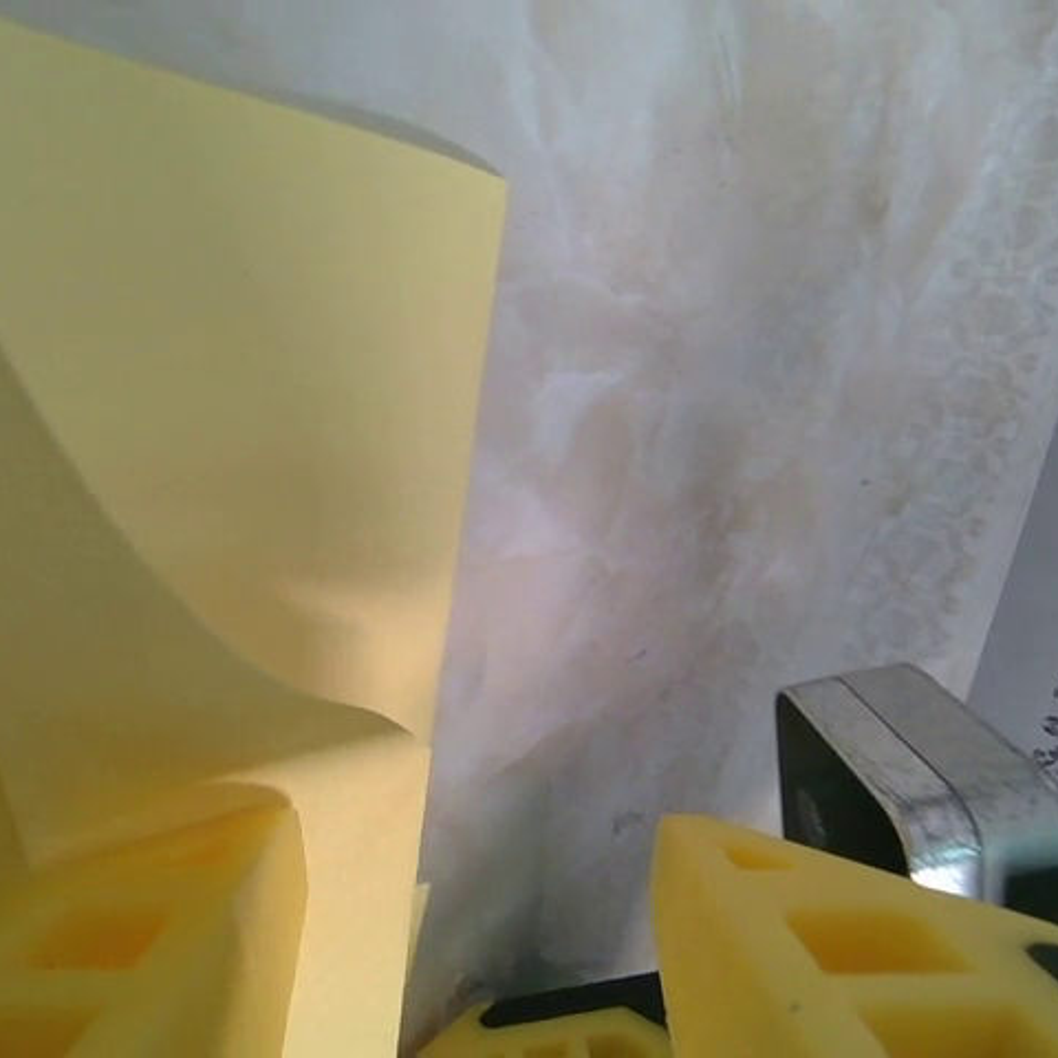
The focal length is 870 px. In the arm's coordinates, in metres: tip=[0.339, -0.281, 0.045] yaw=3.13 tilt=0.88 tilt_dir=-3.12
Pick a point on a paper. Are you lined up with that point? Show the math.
Paper: pixel (181, 314)
Where the gripper would land if it went straight down: (320, 753)
Offset right in the picture ≈ -0.011 m
Offset up in the picture ≈ 0.055 m
Picture right, in the arm's axes = (cos(yaw), sin(yaw)) = (cos(3.13), sin(3.13)) = (-1.000, 0.012)
Picture up, in the arm's axes = (-sin(yaw), cos(yaw)) = (-0.012, -1.000)
Move = offset right × picture right + offset up × picture up = -0.011 × (-1.000, 0.012) + 0.055 × (-0.012, -1.000) = (0.010, -0.055) m
Goal = tip + move = (0.339, -0.281) + (0.010, -0.055) = (0.349, -0.336) m
Distance to move = √(0.010² + (-0.055)²) = 0.056 m
Lined up (within 0.02 m)? 0.056 ≥ 0.02, so no
